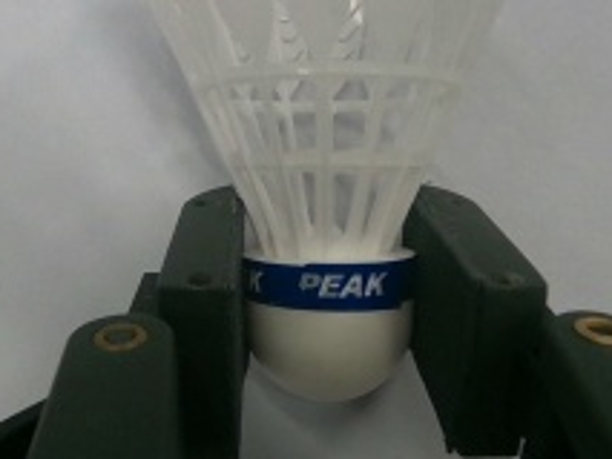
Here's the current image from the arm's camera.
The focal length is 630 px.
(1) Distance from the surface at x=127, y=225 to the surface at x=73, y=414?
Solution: About 56 mm.
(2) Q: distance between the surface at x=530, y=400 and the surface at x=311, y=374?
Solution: About 29 mm.
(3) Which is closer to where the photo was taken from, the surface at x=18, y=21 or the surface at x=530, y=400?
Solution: The surface at x=530, y=400.
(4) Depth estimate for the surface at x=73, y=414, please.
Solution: About 60 mm.
